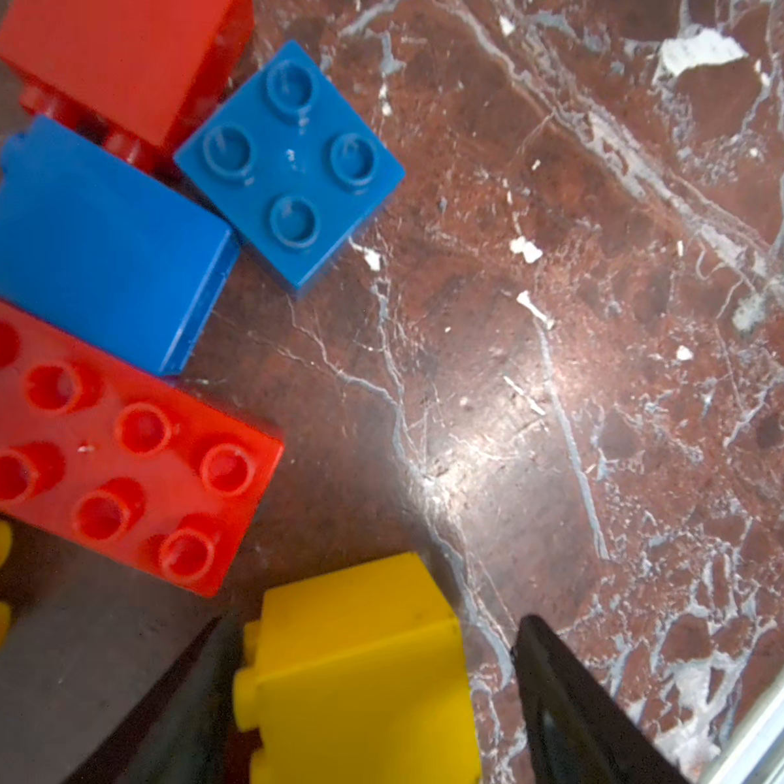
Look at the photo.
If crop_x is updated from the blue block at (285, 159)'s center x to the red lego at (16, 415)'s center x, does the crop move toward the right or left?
left
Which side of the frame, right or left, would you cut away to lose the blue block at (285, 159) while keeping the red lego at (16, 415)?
right
